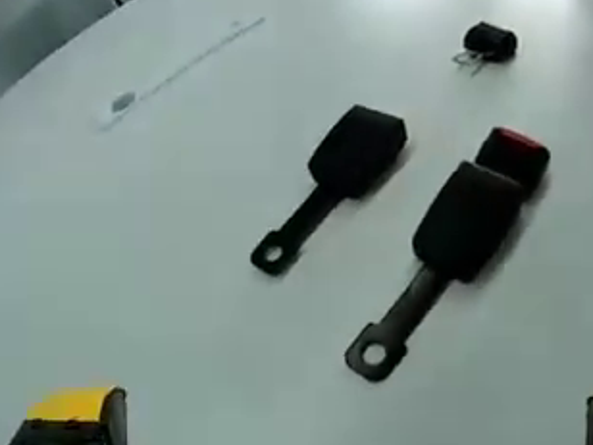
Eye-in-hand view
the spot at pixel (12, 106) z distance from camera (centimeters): 61.4
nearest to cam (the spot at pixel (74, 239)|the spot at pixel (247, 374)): spot at pixel (247, 374)
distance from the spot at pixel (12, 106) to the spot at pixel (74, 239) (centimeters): 47.9
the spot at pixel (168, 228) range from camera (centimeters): 32.8
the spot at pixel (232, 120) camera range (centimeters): 39.3
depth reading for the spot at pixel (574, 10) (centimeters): 40.9
